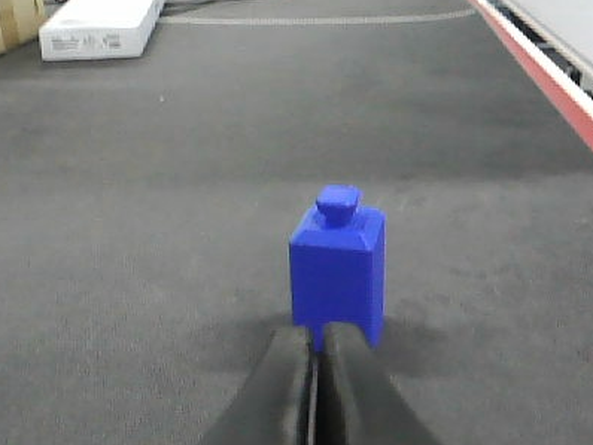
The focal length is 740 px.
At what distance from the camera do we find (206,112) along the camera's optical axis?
32.88 inches

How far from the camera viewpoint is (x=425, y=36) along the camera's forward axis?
1.16 m

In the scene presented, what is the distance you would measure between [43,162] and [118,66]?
0.37 metres

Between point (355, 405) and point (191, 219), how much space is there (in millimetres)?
499

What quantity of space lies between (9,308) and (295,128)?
1.251 feet

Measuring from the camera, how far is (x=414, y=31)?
1191 millimetres

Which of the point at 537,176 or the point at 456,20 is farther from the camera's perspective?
the point at 456,20

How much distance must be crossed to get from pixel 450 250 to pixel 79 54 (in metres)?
0.74

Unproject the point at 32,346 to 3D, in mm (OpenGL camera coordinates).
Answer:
(-154, -72, -440)

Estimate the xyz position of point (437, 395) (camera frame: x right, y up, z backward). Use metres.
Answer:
(0.074, -0.090, -0.387)

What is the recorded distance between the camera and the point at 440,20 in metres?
1.27

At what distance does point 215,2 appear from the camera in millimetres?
1498

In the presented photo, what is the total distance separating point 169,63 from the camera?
104.7cm

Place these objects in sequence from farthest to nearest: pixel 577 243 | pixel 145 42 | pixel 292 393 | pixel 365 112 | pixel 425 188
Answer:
1. pixel 145 42
2. pixel 365 112
3. pixel 425 188
4. pixel 577 243
5. pixel 292 393

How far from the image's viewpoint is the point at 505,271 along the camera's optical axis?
0.50m

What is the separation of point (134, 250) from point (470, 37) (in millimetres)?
772

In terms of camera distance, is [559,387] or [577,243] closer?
[559,387]

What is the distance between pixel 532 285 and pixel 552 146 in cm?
26.9

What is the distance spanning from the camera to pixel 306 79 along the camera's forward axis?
95.2cm

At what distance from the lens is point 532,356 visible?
0.41 m

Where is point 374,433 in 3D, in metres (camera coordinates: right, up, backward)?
(0.009, -0.025, -0.088)

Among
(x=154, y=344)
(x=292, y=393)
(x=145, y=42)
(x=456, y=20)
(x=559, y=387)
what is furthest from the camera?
(x=456, y=20)

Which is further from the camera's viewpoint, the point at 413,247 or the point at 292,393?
the point at 413,247
